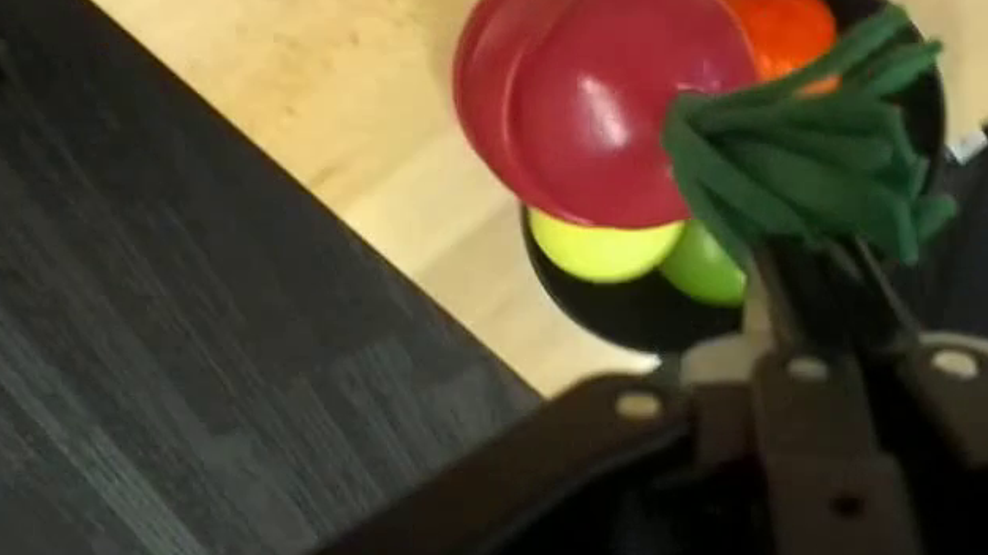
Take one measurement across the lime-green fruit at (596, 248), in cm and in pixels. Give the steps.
Real size ≈ 4.8 cm
Edge pixels: (538, 243), (666, 254)
Size in the image = √((666 − 538)² + (254 − 243)²) = 128 px
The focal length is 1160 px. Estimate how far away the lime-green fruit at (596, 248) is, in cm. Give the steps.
Distance from the camera = focal length × real size ÷ size in the image = 1160 × 4.8 ÷ 128 = 43.5 cm
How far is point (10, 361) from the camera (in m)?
1.304
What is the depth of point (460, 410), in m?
1.464
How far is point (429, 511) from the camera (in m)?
0.102
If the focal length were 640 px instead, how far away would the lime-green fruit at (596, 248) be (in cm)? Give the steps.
Distance from the camera = focal length × real size ÷ size in the image = 640 × 4.8 ÷ 128 = 24.0 cm
